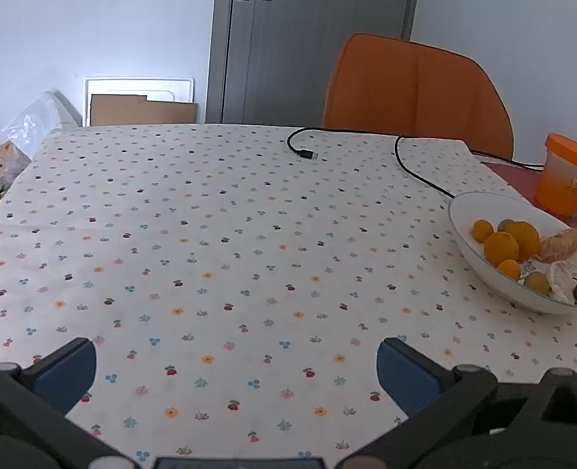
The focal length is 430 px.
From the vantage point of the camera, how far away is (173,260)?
34.8 cm

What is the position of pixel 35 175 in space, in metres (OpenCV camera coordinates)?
(-0.291, -0.071, 0.435)

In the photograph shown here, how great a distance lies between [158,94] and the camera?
1.684 m

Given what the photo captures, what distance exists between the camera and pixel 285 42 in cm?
169.0

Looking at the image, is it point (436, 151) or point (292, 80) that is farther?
point (292, 80)

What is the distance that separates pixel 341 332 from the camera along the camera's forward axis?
0.308 m

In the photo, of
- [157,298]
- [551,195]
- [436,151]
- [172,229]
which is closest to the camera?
[157,298]

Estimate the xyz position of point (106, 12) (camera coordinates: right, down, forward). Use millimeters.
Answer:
(-707, -903, 1464)

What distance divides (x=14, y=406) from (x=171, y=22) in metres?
1.791

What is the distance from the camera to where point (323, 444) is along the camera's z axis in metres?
0.226

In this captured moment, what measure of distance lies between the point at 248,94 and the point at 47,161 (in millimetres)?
1409

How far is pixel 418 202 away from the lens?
0.509m

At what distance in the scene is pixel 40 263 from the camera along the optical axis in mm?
314

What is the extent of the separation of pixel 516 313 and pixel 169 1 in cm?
167.5

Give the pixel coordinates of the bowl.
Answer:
[463,229]

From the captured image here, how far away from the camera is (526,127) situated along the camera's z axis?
117.4 centimetres

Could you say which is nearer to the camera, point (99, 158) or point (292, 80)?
point (99, 158)

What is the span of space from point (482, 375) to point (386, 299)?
0.262 metres
